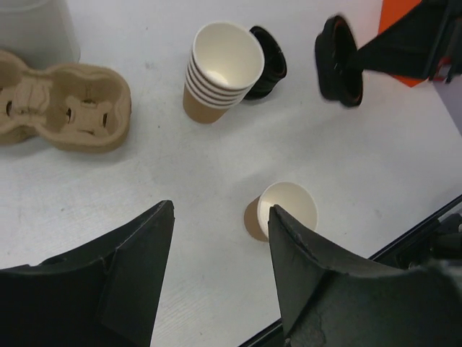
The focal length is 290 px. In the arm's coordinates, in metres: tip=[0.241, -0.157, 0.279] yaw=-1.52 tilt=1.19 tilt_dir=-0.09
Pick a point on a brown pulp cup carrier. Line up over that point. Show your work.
Brown pulp cup carrier: at (76, 105)
Going straight down, the gripper lands at: (166, 238)
Gap right in the image ≈ -0.133 m
Gap up in the image ≈ 0.166 m
Image right, in the arm's axes = (cos(yaw), sin(yaw)) = (cos(-1.52), sin(-1.52)) = (0.051, -0.999)
Image up, in the arm's axes = (-sin(yaw), cos(yaw)) = (0.999, 0.051)
Move = gap right * image right + gap up * image up = -0.133 * (0.051, -0.999) + 0.166 * (0.999, 0.051) = (0.159, 0.141) m
Target = tip + move = (0.241, -0.157) + (0.159, 0.141) = (0.400, -0.016) m
Length of the move = sqrt(0.159^2 + 0.141^2) = 0.213 m
Already lined up (within 0.02 m)? 0.213 >= 0.02, so no
